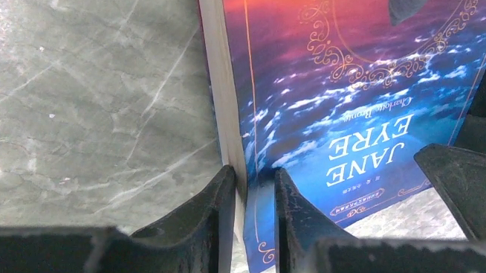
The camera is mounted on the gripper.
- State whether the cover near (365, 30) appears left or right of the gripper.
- Right
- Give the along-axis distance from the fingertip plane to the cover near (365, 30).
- Around 24 millimeters
